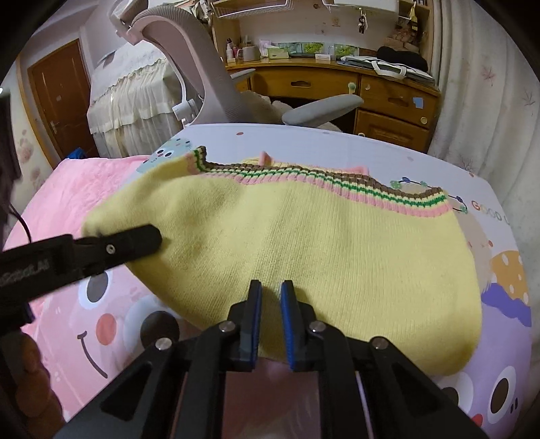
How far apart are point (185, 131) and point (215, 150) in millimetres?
158

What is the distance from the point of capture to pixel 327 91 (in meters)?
0.70

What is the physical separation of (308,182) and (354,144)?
0.554 ft

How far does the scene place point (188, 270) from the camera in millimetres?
134

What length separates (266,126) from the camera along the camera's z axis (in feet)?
1.15

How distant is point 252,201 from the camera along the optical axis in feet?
0.60

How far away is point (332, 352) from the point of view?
6.2 cm

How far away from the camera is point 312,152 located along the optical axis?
27.9 centimetres

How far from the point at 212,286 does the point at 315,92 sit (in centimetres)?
89.9

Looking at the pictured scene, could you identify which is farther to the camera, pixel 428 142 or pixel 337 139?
pixel 428 142

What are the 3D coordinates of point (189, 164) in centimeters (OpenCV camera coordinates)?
(-9.3, -7.7, 21.2)

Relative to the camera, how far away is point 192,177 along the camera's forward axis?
0.19 meters

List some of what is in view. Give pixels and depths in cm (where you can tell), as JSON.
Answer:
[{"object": "brown door", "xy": [57, 101]}, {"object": "wooden desk", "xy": [371, 84], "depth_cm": 59.0}, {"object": "pale curtain", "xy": [479, 101]}, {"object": "knitted sweater", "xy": [304, 250], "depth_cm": 15.0}, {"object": "cartoon bedsheet", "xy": [338, 142], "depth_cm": 29.6}, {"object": "grey office chair", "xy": [203, 74], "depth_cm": 29.4}]

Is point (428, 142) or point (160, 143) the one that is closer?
point (428, 142)

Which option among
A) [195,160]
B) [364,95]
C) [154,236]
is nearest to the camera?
[154,236]

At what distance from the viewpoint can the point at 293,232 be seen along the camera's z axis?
15.9 centimetres

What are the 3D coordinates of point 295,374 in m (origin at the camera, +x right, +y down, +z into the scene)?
(0.017, 0.098, 0.118)

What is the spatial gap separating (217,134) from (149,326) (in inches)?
13.09
